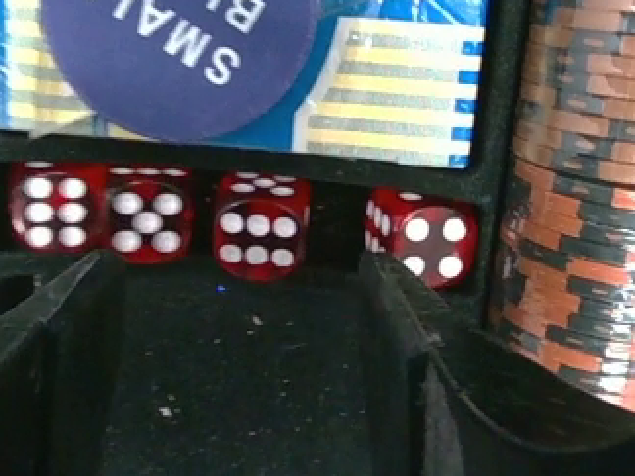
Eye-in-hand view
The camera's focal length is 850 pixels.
nearer of pixel (216, 187) and pixel (604, 159) ... pixel (604, 159)
depth reading for pixel (602, 255) (metres) ... 0.14
dist pixel (604, 159) to pixel (114, 281) (metres) ... 0.08
depth to pixel (18, 455) (metres) ... 0.09
pixel (218, 216) depth (from camera) (metres) ... 0.16
pixel (114, 281) depth from viewpoint (metres) ... 0.14
viewer distance to pixel (557, 257) (metres) ... 0.15
